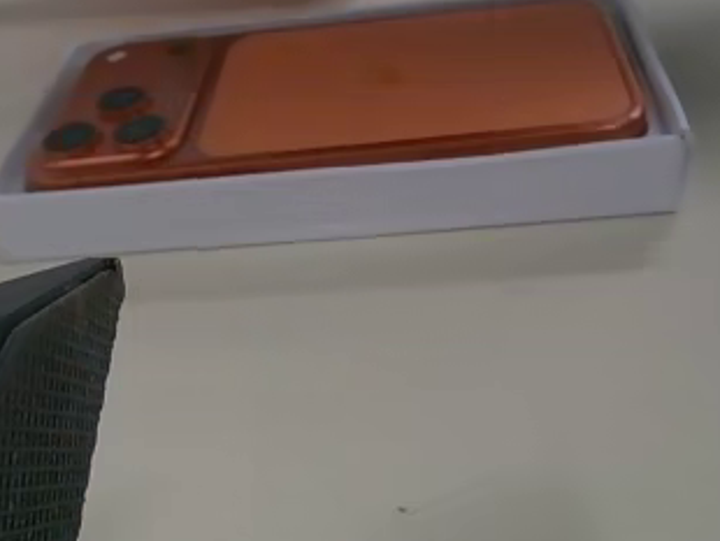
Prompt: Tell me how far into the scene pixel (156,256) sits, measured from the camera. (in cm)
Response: 23.5cm.

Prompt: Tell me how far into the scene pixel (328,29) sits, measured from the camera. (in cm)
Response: 27.4cm.

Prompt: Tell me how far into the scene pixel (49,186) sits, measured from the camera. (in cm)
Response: 23.4cm.

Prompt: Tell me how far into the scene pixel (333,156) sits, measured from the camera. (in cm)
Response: 22.2cm.

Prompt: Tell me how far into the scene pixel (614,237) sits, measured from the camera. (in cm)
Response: 21.4cm.

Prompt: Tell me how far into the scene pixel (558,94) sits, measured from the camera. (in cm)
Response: 22.7cm.

